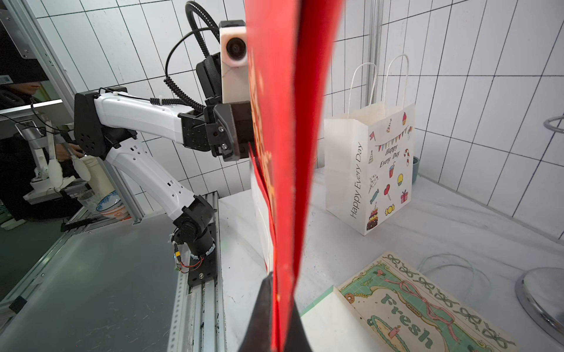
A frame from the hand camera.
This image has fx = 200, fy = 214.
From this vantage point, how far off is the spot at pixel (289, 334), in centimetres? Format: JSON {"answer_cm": 6.2}
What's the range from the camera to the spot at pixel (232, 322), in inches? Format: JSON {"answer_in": 15.2}
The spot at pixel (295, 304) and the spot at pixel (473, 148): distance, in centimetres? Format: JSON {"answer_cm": 71.7}
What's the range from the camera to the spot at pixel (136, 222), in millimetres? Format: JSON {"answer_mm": 727}
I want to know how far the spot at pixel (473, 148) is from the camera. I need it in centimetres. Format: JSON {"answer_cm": 53.5}
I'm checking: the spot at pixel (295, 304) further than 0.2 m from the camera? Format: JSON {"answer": false}
